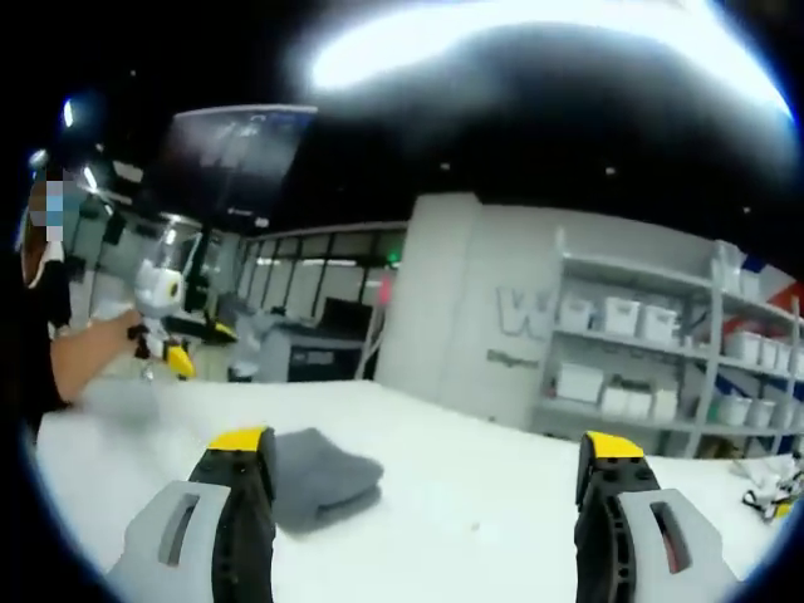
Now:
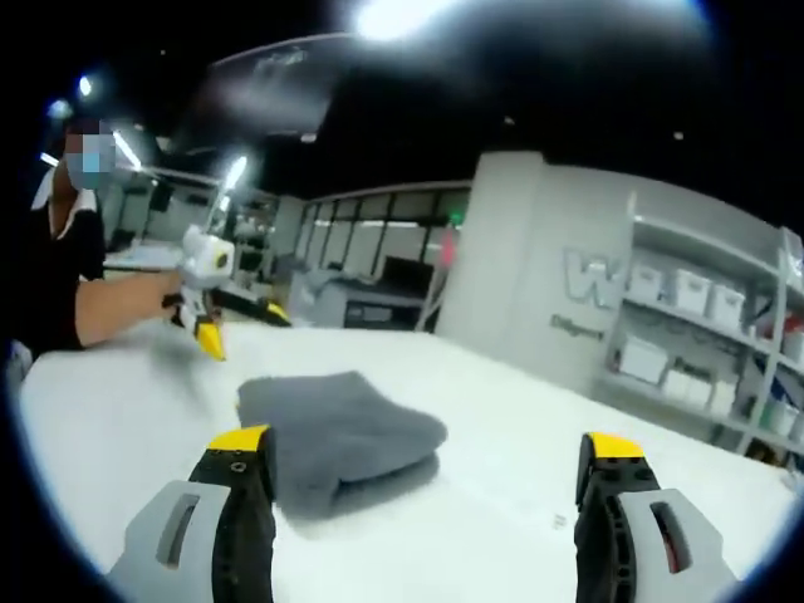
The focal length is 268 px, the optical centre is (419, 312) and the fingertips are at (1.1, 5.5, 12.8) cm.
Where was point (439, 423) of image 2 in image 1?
[377, 462]
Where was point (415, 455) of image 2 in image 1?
[362, 485]
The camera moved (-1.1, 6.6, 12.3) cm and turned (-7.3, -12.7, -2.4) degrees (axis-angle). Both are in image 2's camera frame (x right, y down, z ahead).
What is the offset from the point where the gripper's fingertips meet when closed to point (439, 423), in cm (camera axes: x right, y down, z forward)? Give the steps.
In image 1: (377, 462)
Lens distortion: too large to triangulate
Depth by eye: about 26.3 cm
Right of the camera: about 2.1 cm
Down from the camera: about 11.7 cm
From the fingertips = (right, down, depth) - fingertips = (2.1, 11.7, 26.3) - (1.1, 5.5, 12.8) = (1.0, 6.2, 13.5) cm
If I closed now, would that point be between the fingertips? no
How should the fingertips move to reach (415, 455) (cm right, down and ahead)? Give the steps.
In image 1: (362, 485)
Lens distortion: too large to triangulate
Depth by eye: about 22.1 cm
Right of the camera: about -0.4 cm
Down from the camera: about 13.1 cm
From the fingertips = (right, down, depth) - fingertips = (-0.4, 13.1, 22.1) - (1.1, 5.5, 12.8) = (-1.5, 7.6, 9.3) cm
If I closed now, would that point be between the fingertips? no
